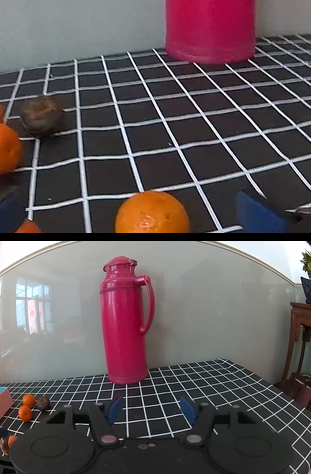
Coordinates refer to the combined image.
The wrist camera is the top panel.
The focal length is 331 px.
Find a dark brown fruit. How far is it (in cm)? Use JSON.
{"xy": [41, 117], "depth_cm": 28.6}
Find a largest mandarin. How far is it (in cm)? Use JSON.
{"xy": [152, 226], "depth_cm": 15.6}
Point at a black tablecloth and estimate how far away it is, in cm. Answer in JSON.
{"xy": [286, 116], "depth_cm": 30.1}
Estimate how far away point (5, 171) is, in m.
0.240
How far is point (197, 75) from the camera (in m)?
0.403
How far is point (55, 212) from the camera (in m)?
0.210
